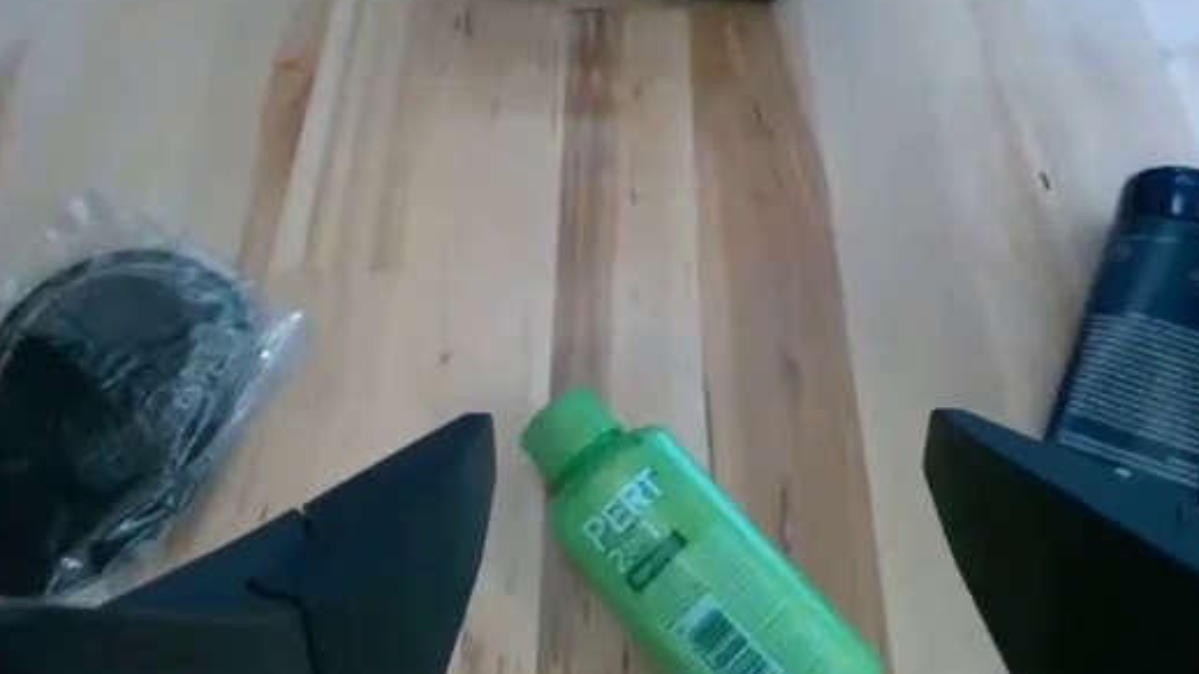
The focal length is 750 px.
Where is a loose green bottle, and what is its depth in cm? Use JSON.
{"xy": [695, 570], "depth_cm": 16.6}
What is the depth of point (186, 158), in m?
0.242
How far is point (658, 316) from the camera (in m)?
0.222
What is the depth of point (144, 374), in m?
0.197
